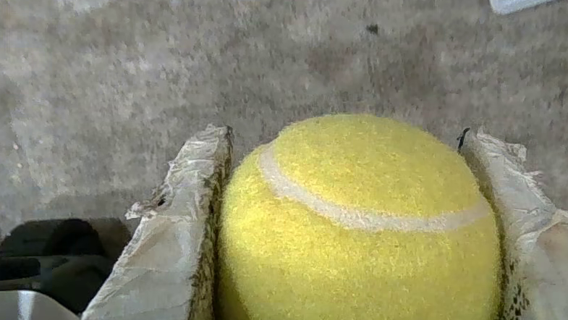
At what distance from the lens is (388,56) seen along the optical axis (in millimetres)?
523

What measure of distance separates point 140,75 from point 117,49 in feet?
0.133

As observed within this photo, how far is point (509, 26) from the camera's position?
50.2 cm

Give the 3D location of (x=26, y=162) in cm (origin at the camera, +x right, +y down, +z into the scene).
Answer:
(-32.4, 0.4, 60.0)

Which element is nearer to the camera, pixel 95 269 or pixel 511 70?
pixel 95 269

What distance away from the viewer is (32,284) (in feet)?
1.119

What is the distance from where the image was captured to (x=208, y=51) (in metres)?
0.552

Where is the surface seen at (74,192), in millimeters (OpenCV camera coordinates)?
(-263, 42, 596)

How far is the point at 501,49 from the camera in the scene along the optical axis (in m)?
0.505

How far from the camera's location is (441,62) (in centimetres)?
51.6

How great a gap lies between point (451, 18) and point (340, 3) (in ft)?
0.408

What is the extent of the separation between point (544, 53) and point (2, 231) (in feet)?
2.282

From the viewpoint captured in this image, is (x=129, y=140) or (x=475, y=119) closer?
(x=475, y=119)

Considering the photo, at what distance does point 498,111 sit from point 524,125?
3.3cm

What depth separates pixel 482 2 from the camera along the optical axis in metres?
0.503

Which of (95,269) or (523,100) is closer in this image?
(95,269)

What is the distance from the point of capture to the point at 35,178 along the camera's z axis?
601 mm

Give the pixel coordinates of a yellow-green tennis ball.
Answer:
(354,257)
